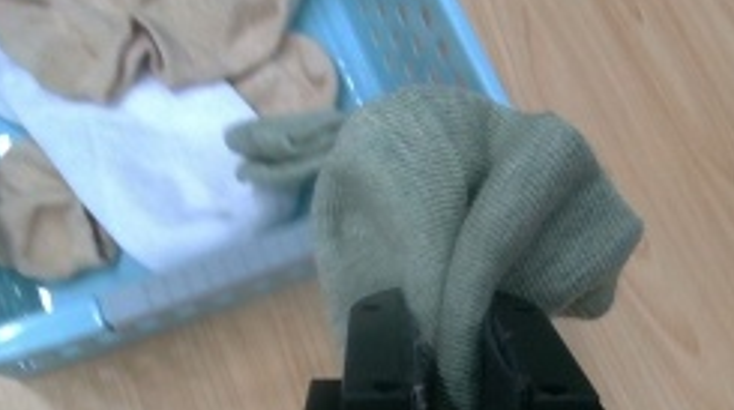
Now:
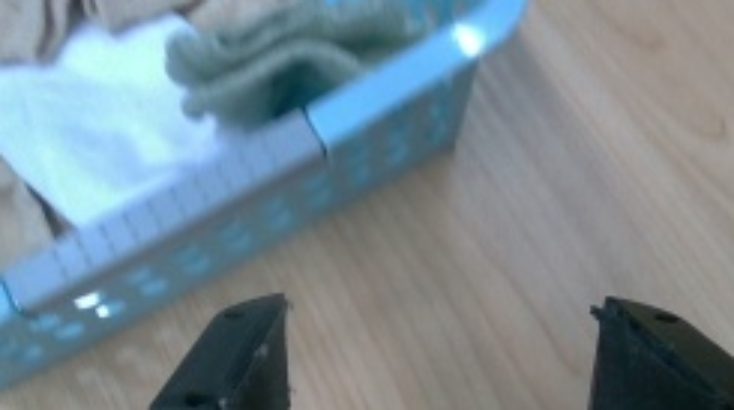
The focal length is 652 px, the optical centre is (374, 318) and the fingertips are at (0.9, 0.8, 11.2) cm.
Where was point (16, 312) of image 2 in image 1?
[104, 325]
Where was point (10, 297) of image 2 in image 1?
[102, 314]
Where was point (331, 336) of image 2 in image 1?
[320, 369]
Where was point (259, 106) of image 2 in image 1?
[304, 186]
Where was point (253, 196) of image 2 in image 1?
[297, 263]
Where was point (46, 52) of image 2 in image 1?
[113, 96]
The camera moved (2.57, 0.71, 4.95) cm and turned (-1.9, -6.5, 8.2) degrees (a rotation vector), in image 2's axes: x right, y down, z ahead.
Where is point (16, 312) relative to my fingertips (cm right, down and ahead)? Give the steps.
Same point in image 1: (104, 325)
Lens distortion: small
With the camera's turn undone = (104, 325) rotated by (1.9, 6.5, -8.2) degrees = (189, 335)
Shift in x = 189 - 16 = 173 px
Pixels from centre = 189 - 374 = -185 px
Depth = (focal length * move right - pixels from centre * move ahead) / shift = (652 * 2.57 - (-185) * 4.95) / 173 = (1675.64 - (-915.75)) / 173 = 2591.39 / 173 = 15.0 cm
Right of the camera = (x - centre x) * depth / focal length = (16 - 374) * 15.0 / 652 = -8.2 cm
Down from the camera = (y - centre y) * depth / focal length = (312 - 318) * 15.0 / 652 = -0.1 cm
Offset = (right, down, depth) - fingertips = (-8.2, -0.1, 15.0) - (0.9, 0.8, 11.2) = (-9.1, -0.9, 3.8) cm
Is that point where the fingertips would close? no
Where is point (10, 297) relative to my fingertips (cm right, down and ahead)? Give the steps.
Same point in image 1: (102, 314)
Lens distortion: small
With the camera's turn undone = (102, 314) rotated by (1.9, 6.5, -8.2) degrees = (186, 325)
Shift in x = 186 - 10 = 176 px
Pixels from centre = 186 - 374 = -188 px
Depth = (focal length * move right - pixels from centre * move ahead) / shift = (652 * 2.57 - (-188) * 4.95) / 176 = (1675.64 - (-930.6)) / 176 = 2606.24 / 176 = 14.8 cm
Right of the camera = (x - centre x) * depth / focal length = (10 - 374) * 14.8 / 652 = -8.3 cm
Down from the camera = (y - centre y) * depth / focal length = (297 - 318) * 14.8 / 652 = -0.5 cm
Offset = (right, down, depth) - fingertips = (-8.3, -0.5, 14.8) - (0.9, 0.8, 11.2) = (-9.2, -1.3, 3.6) cm
Is that point where the fingertips would close? no
